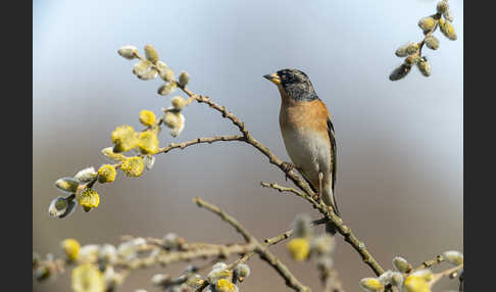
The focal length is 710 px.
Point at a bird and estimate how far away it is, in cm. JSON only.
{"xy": [308, 134], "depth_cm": 57.8}
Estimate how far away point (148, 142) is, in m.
0.330
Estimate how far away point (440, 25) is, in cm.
36.0
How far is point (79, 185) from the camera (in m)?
0.348
